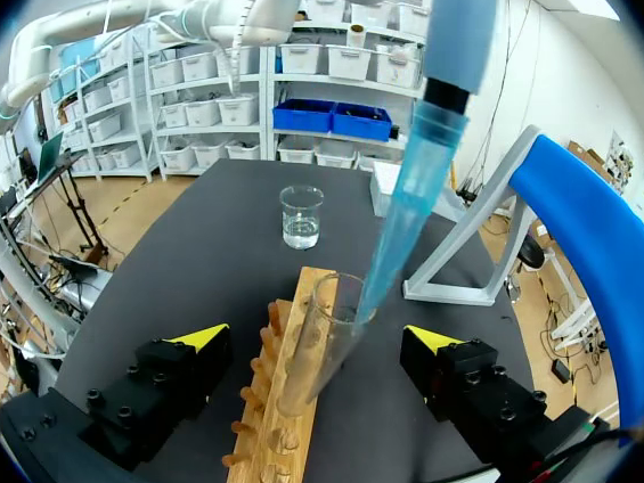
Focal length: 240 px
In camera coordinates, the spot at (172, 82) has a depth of 1410 mm.
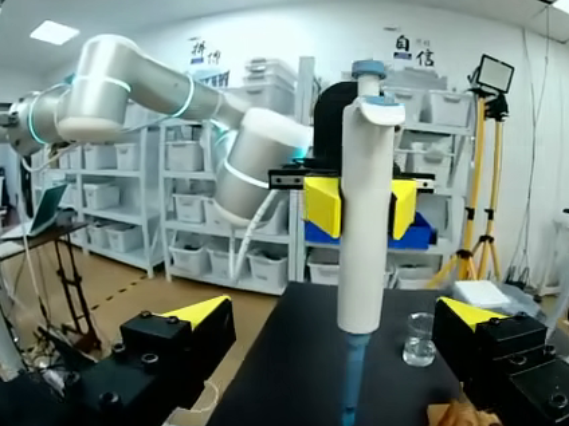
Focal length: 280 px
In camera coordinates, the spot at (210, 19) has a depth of 2424 mm.
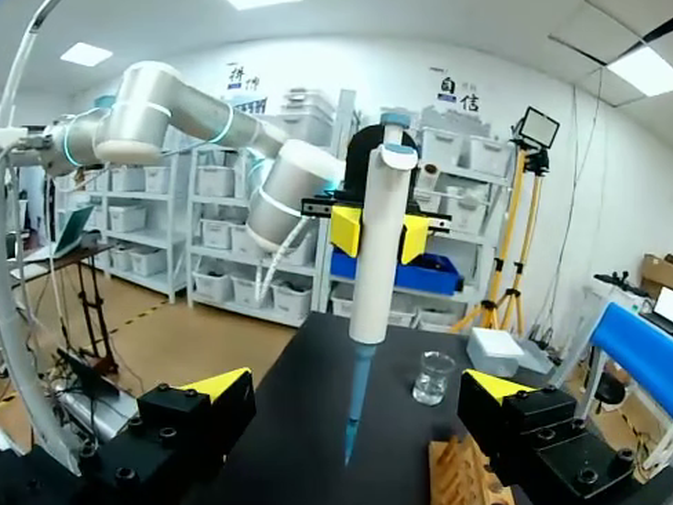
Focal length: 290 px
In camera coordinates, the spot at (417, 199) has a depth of 1706 mm.
